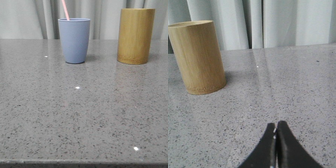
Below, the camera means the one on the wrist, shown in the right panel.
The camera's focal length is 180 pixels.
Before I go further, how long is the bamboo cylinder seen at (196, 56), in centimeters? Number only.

14.7

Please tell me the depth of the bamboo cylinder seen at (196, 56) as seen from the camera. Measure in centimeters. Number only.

32.4

